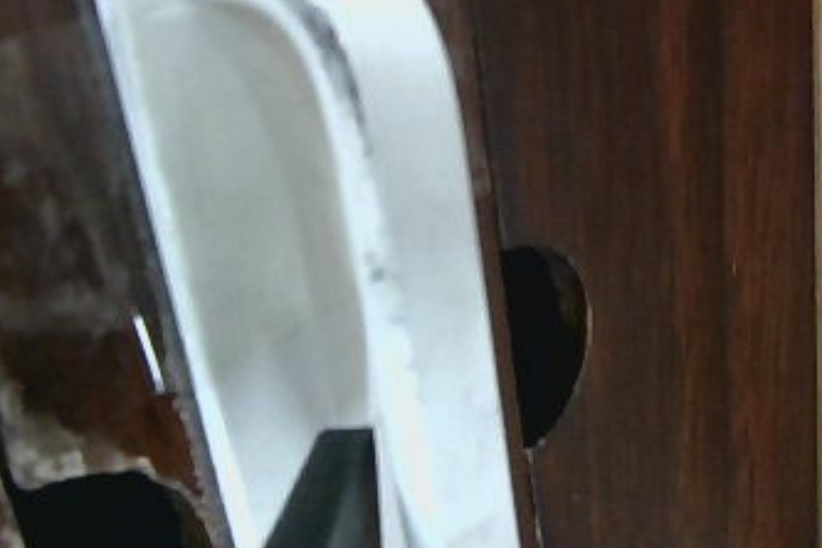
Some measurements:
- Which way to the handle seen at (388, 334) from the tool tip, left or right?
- left
